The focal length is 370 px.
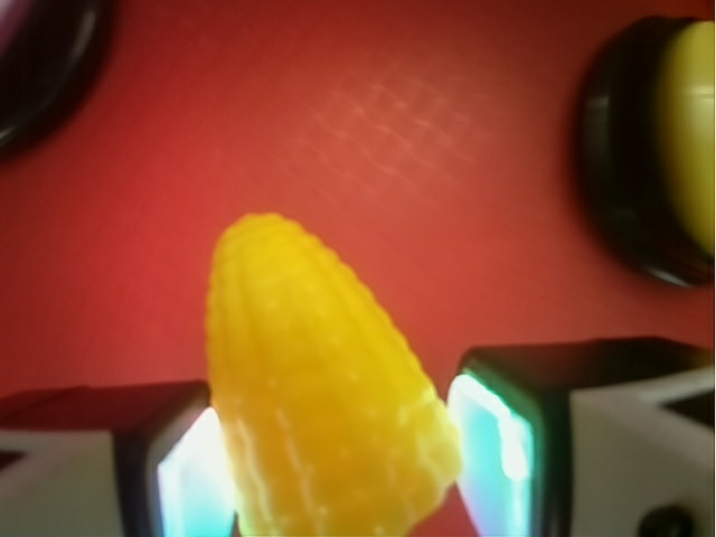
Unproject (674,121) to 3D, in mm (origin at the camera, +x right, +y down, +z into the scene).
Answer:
(77, -35, 76)

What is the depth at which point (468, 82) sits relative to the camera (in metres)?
0.101

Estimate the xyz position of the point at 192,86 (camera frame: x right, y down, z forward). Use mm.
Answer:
(-39, -50, 96)

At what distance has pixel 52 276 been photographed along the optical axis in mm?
99

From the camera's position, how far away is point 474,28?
100mm

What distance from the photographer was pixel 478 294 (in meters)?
0.108

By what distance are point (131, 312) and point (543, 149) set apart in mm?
127

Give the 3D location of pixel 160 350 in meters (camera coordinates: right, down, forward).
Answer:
(-0.051, 0.022, 0.103)

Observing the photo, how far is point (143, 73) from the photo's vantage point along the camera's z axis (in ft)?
0.312

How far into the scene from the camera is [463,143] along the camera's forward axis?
10.2 cm

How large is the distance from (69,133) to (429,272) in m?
0.107

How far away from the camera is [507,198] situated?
105 mm

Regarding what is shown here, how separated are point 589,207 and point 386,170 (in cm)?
6.4

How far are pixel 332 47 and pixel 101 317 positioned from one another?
98 millimetres

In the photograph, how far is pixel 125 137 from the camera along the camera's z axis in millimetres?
96

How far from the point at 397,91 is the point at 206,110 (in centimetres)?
5.2

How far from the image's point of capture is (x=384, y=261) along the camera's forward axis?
0.105m
